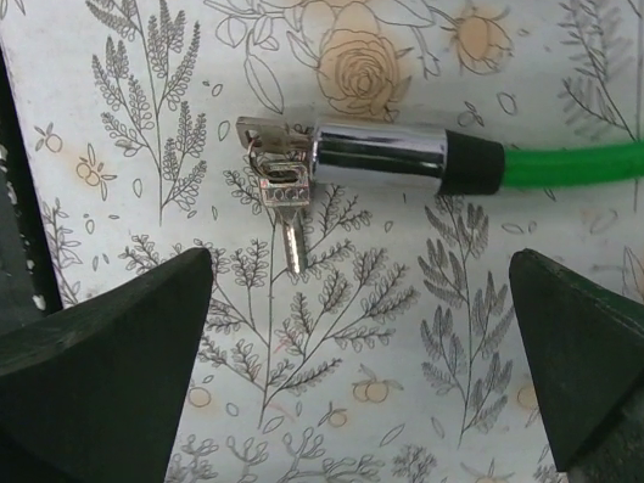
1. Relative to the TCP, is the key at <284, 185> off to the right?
nope
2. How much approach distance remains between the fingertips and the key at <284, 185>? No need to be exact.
Roughly 0.03 metres.
